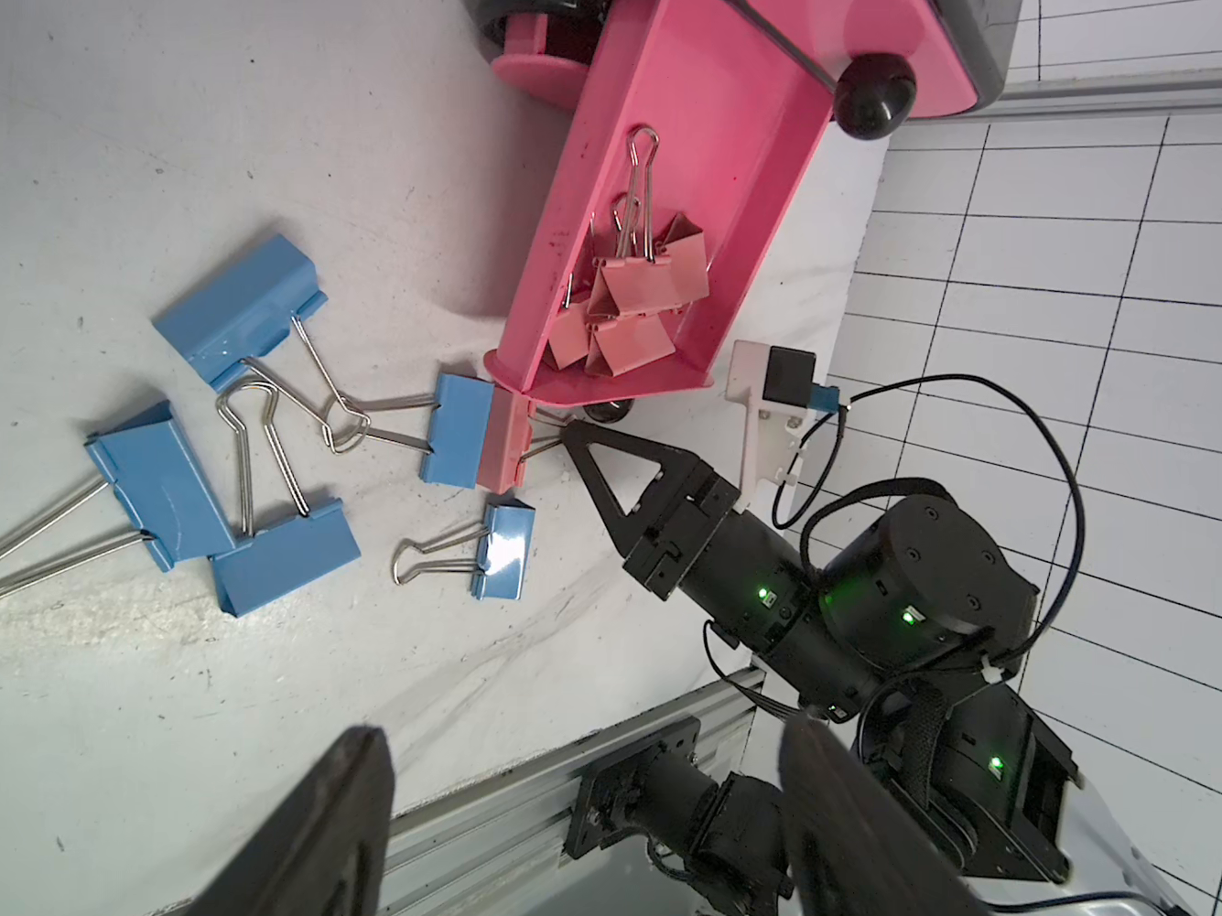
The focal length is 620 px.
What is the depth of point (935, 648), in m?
0.264
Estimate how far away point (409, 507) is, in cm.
30.8
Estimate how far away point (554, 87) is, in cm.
28.4
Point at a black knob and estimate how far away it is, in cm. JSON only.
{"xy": [876, 87], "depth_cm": 23.7}
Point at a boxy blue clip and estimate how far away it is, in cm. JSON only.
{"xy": [229, 323], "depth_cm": 21.1}
